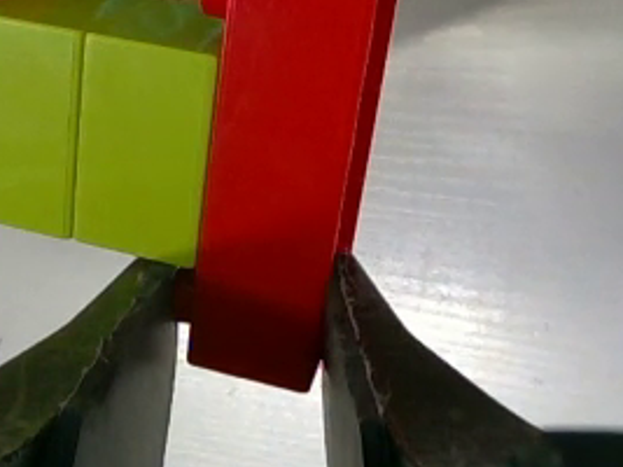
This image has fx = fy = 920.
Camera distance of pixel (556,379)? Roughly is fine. about 26 centimeters
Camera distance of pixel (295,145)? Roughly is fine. about 12 centimeters
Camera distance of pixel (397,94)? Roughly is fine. about 27 centimeters
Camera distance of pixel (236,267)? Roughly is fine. about 13 centimeters
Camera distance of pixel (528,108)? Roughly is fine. about 26 centimeters
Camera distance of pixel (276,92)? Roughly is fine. about 12 centimeters
